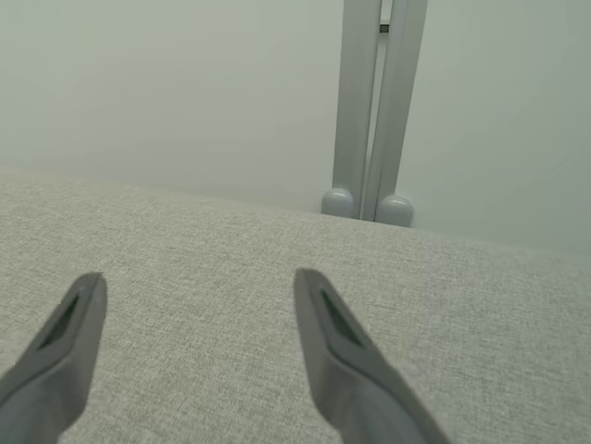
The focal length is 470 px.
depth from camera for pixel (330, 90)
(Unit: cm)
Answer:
57.1 centimetres.
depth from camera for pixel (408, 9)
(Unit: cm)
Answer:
51.1 centimetres.
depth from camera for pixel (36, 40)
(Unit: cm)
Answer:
64.5 centimetres.
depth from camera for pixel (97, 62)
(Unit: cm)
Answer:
63.5 centimetres.
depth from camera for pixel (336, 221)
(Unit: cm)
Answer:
31.2 centimetres.
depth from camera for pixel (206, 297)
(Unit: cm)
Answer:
22.9 centimetres.
